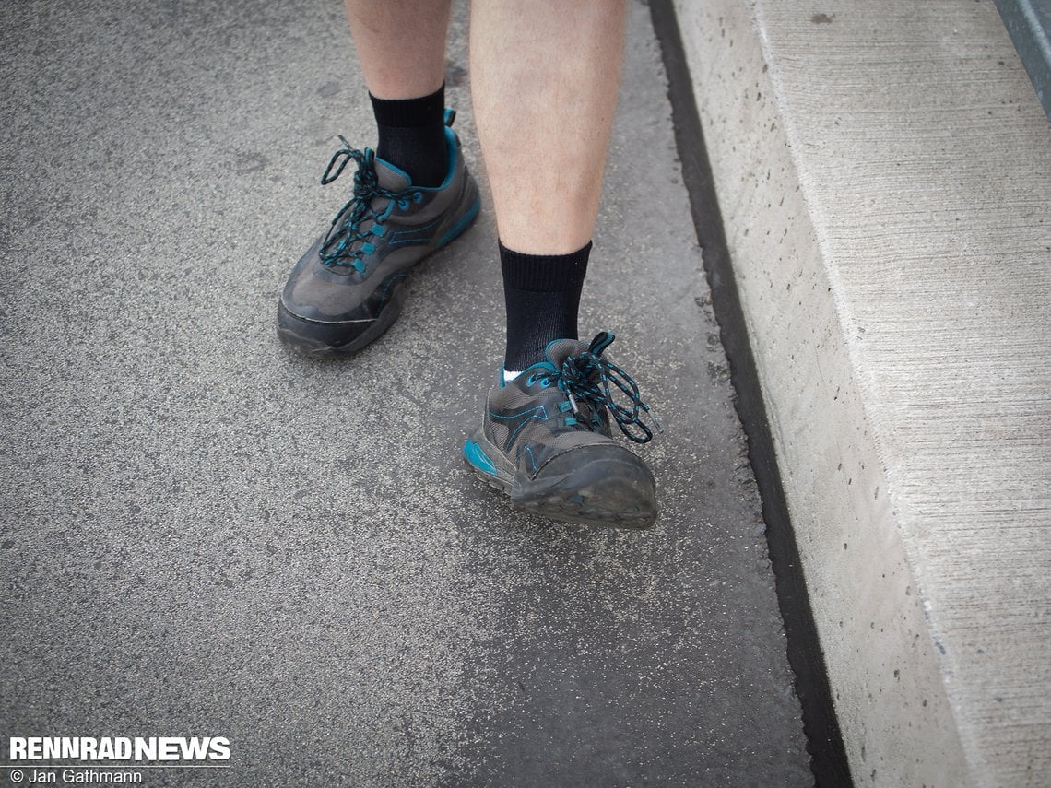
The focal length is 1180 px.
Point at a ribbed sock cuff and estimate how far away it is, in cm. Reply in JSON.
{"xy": [545, 270], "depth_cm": 110.5}
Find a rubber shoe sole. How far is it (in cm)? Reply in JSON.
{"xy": [387, 316], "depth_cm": 130.1}
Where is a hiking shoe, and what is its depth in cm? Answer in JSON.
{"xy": [372, 250], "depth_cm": 128.9}
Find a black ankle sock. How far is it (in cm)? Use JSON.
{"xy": [540, 301], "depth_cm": 112.5}
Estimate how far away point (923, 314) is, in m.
1.077
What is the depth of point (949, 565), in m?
0.955
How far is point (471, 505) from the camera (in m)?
1.186
